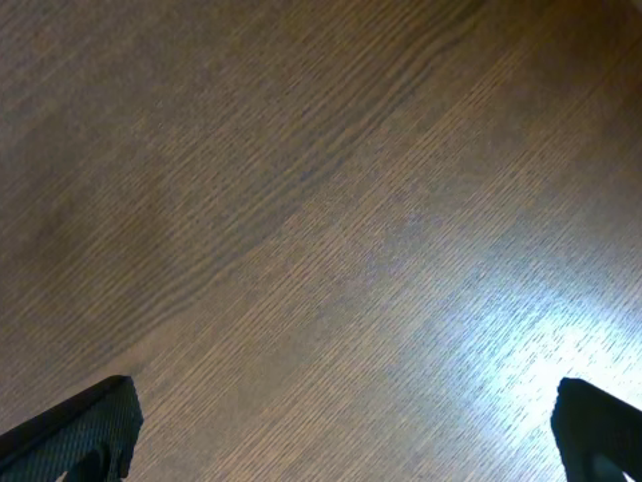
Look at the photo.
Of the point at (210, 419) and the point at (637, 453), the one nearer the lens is the point at (637, 453).
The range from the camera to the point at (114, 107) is 24.7 cm.
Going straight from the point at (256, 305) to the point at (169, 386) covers 6.4 cm.
